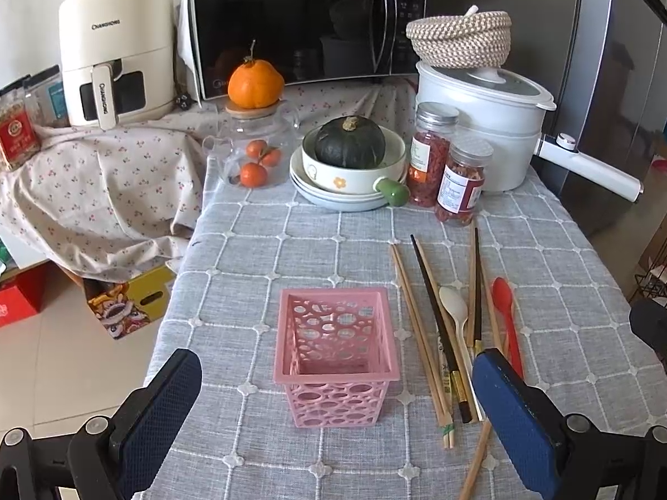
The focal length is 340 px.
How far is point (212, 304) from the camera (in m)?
0.359
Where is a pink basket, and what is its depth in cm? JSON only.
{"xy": [335, 353], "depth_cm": 29.7}
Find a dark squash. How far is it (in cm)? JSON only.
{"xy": [350, 142], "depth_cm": 43.8}
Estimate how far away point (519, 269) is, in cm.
41.0
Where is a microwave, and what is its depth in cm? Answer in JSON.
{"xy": [325, 17], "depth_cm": 51.3}
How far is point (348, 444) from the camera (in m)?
0.255
